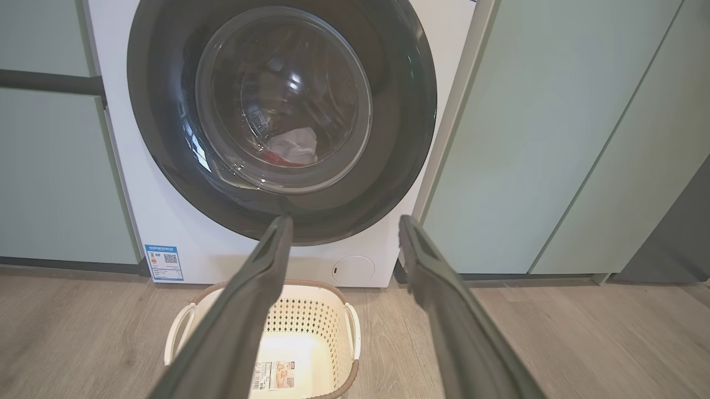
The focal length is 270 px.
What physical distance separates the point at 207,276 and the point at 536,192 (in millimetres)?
848

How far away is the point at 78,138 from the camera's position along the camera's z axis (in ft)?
1.539

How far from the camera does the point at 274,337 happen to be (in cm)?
60.0

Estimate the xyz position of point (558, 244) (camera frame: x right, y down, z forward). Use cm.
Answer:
(61.4, 15.8, 79.1)

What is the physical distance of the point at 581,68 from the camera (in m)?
0.537

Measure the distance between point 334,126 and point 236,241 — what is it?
0.348m

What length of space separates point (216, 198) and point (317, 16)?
1.222 feet

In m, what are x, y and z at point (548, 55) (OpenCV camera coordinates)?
(0.381, -0.266, 0.511)

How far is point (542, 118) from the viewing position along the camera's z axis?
0.576 m

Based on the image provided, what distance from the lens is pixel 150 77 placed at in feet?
1.348

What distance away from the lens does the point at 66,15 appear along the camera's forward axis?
37.5 cm

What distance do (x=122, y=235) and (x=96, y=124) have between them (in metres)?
0.251

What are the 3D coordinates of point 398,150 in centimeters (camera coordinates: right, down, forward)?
(8.7, -7.7, 51.1)

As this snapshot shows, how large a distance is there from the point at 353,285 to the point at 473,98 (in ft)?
1.782

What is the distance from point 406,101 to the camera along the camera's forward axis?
1.522 feet

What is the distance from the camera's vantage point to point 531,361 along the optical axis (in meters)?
0.661

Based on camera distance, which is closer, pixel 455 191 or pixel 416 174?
pixel 416 174

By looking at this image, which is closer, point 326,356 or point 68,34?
point 68,34

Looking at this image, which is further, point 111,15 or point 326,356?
point 326,356

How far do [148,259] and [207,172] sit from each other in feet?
0.981

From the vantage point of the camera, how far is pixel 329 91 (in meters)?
0.489
